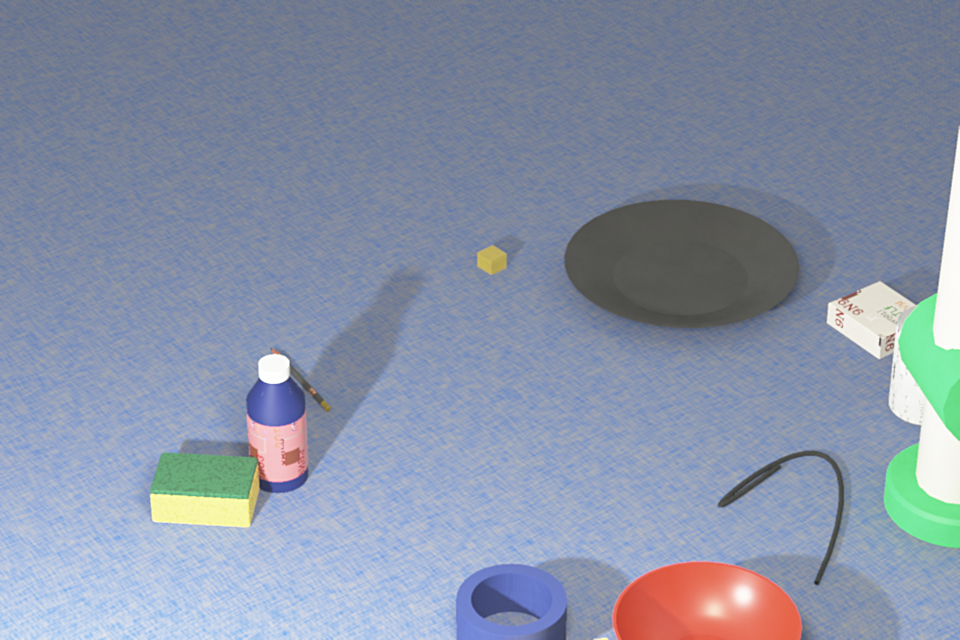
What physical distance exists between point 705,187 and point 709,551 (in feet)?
2.23

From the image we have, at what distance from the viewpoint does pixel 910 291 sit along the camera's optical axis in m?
3.07

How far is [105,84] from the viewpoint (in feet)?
11.33

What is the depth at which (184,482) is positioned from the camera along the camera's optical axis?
271.8 cm

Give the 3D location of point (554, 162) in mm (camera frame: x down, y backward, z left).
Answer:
(-189, -3300, -89)

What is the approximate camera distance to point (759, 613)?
2.58 meters

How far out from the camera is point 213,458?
275.0 cm

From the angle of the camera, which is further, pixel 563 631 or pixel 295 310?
pixel 295 310

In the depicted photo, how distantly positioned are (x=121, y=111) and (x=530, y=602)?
106.8cm

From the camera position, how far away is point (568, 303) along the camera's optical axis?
120.13 inches

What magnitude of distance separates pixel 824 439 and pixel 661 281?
1.070 ft

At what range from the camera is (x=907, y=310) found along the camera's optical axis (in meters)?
2.85

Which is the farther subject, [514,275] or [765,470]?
[514,275]

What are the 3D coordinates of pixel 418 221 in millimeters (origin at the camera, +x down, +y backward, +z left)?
(-114, -3190, 71)

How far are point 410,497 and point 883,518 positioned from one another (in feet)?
1.55

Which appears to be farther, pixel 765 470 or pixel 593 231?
pixel 593 231

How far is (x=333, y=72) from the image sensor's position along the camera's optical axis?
3.48m

